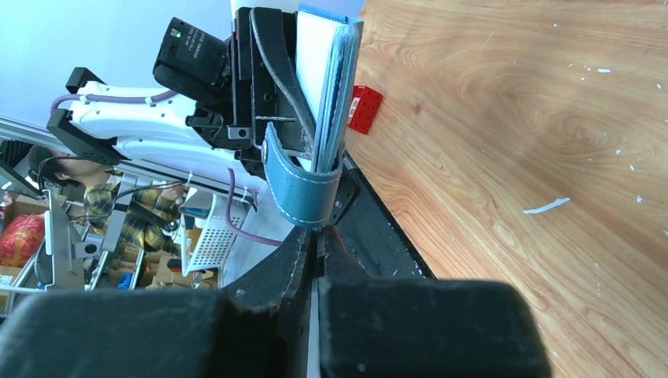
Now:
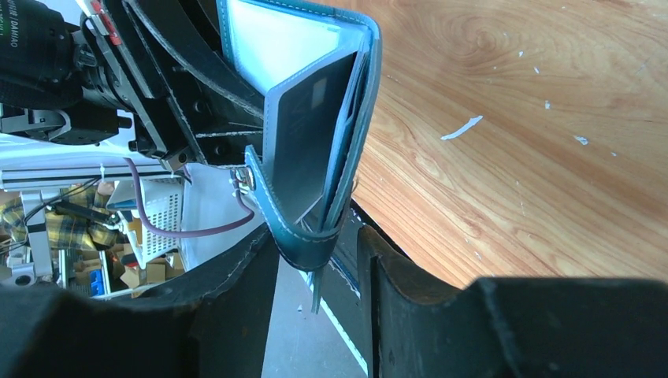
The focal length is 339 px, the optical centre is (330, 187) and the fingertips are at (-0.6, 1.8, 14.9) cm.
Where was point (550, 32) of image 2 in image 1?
[650, 138]
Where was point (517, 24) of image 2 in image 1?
[618, 127]
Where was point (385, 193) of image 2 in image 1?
[454, 252]
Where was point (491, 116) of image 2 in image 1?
[579, 200]
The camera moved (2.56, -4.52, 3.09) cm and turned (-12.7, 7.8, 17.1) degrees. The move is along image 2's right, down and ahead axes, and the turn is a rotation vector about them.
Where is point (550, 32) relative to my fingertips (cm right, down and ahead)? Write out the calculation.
Same point in image 1: (650, 138)
Lens distortion: small
With the camera's turn undone = (650, 138) rotated by (12.7, -7.8, -17.1) degrees = (557, -17)
Shift in y = -17 - 32 = -49 px
Pixels from centre = -17 - 187 = -204 px
Depth = (focal length × move down - pixels from centre × move ahead) / shift = (339 × (-4.52) - (-204) × 3.09) / (-49) = (-1532.28 - (-630.36)) / (-49) = -901.92 / (-49) = 18.4 cm
Right of the camera ≈ 12.1 cm
Down from the camera ≈ -8.5 cm
Offset = (right, down, depth) - fingertips = (12.1, -8.5, 18.4) - (-0.6, 1.8, 14.9) = (12.7, -10.3, 3.5) cm
If I closed now, would that point be between the fingertips? no
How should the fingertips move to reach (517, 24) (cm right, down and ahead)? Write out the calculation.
Same point in image 1: (618, 127)
Lens distortion: small
With the camera's turn undone = (618, 127) rotated by (12.7, -7.8, -17.1) degrees = (528, -21)
Shift in y = -21 - 24 = -45 px
Pixels from centre = -21 - 187 = -208 px
Depth = (focal length × move down - pixels from centre × move ahead) / shift = (339 × (-4.52) - (-208) × 3.09) / (-45) = (-1532.28 - (-642.72)) / (-45) = -889.56 / (-45) = 19.8 cm
Right of the camera ≈ 11.1 cm
Down from the camera ≈ -9.6 cm
Offset = (right, down, depth) - fingertips = (11.1, -9.6, 19.8) - (-0.6, 1.8, 14.9) = (11.7, -11.4, 4.9) cm
If I closed now, would that point be between the fingertips? no
